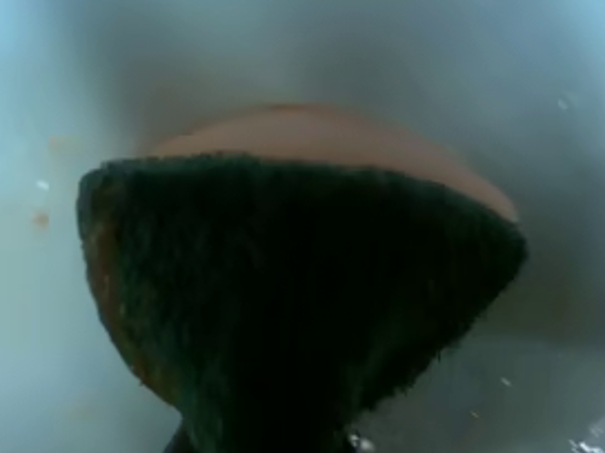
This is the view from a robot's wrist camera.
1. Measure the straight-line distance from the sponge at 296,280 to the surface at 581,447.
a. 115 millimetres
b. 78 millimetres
b
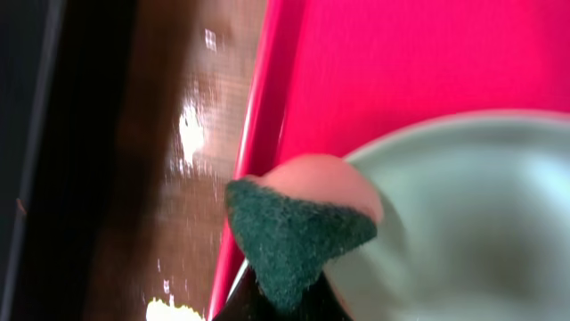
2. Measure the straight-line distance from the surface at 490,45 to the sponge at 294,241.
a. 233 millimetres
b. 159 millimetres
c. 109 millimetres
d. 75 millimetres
c
